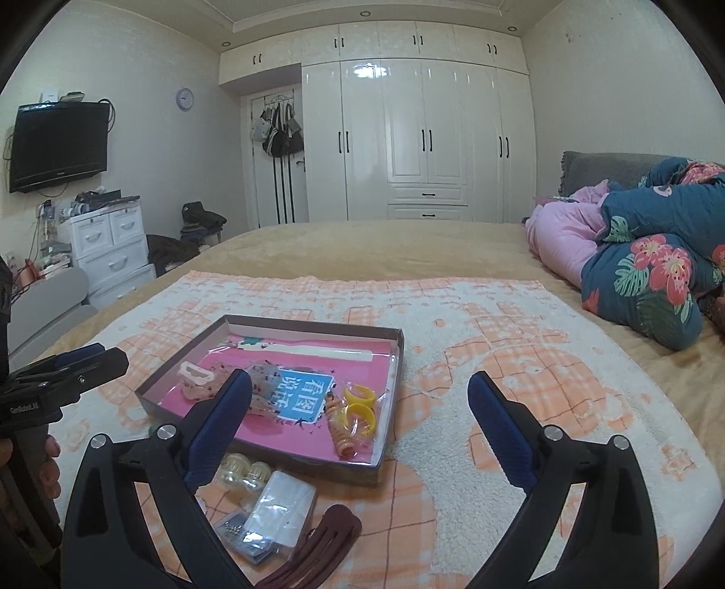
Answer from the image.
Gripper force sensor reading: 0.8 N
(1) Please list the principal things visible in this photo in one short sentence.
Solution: The photo shows a bed with a patterned cover, a shallow box of small items, folded bedding, a wall-mounted television, a white drawer unit, white wardrobes and hanging bags.
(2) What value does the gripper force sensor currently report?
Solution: It reports 0.8 N.
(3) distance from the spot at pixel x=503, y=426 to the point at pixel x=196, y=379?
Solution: about 34.1 centimeters
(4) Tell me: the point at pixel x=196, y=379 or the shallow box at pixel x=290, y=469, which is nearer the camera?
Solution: the shallow box
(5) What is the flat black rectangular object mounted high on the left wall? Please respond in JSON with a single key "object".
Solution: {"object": "television"}
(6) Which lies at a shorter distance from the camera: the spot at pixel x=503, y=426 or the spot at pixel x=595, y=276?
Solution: the spot at pixel x=503, y=426
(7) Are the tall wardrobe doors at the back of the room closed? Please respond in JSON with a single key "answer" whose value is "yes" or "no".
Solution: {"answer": "yes"}
